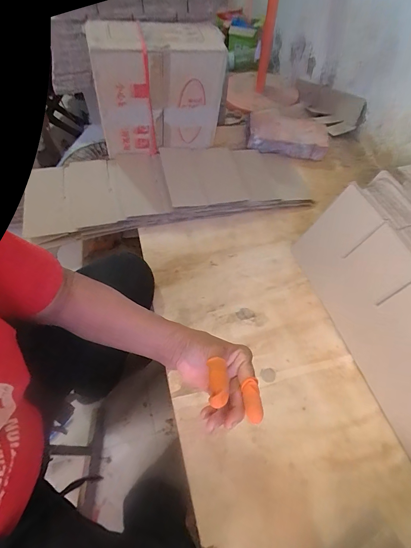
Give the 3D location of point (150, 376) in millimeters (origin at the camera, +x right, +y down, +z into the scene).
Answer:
(-155, 291, 842)

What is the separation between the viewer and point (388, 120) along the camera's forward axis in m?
0.809

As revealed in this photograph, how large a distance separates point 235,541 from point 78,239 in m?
0.613

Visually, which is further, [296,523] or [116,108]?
[116,108]

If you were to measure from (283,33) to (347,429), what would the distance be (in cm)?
150.9

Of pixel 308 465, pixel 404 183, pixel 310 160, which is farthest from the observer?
pixel 310 160

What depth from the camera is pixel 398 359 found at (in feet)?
1.655

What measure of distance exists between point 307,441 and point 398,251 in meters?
0.352

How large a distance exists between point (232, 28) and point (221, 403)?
1491 mm

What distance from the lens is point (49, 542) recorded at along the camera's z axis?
33.8 centimetres

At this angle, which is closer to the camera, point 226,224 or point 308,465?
point 308,465

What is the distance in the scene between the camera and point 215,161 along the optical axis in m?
0.766

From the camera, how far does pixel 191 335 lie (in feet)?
1.265

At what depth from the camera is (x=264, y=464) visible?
0.462 meters

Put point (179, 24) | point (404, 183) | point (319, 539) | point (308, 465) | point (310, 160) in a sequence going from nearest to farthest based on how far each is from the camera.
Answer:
point (319, 539) → point (308, 465) → point (404, 183) → point (179, 24) → point (310, 160)

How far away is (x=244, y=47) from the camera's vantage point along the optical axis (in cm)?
122.9

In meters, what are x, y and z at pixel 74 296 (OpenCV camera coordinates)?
(-0.177, 0.030, 0.401)

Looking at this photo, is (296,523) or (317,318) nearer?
(296,523)

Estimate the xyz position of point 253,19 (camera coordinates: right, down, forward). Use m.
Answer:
(0.183, -0.973, 1.131)

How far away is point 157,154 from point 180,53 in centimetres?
22.3

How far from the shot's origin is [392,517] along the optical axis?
0.436m

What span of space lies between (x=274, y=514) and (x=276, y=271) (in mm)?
427

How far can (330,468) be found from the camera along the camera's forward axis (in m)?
0.467
